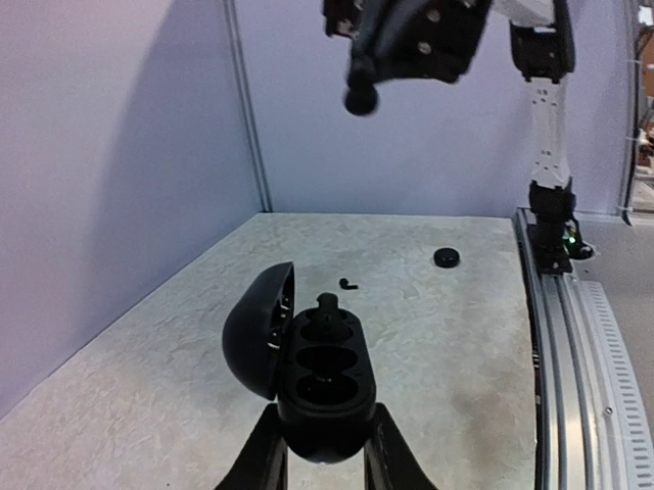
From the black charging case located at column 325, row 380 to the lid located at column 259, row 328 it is 2.2 centimeters.
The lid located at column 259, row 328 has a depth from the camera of 7.4 centimeters.
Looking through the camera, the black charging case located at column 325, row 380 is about 8.1 centimeters away.
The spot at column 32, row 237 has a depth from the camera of 44.3 centimeters.
